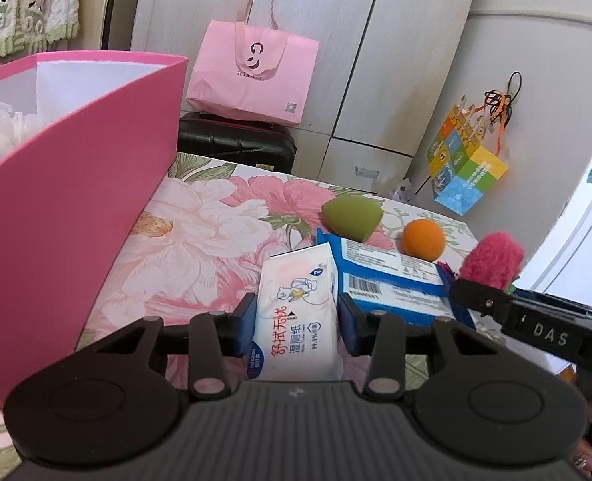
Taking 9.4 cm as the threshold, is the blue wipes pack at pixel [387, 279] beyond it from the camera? Yes.
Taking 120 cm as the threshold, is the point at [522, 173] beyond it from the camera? No.
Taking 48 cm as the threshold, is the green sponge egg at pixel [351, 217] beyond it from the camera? No.
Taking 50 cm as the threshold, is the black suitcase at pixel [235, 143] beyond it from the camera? Yes.
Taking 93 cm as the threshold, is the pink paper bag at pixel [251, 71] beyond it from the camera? No.
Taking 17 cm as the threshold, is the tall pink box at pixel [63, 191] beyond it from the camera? No.
